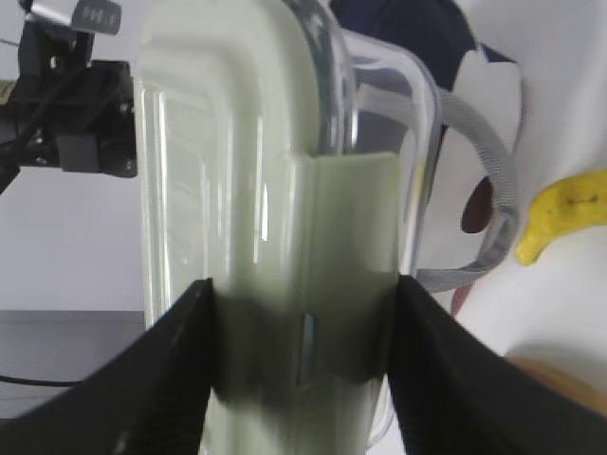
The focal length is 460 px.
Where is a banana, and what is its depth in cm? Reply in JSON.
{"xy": [572, 204], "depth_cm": 31.5}
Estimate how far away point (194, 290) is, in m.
0.11
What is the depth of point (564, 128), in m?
0.34
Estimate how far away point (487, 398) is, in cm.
6.8
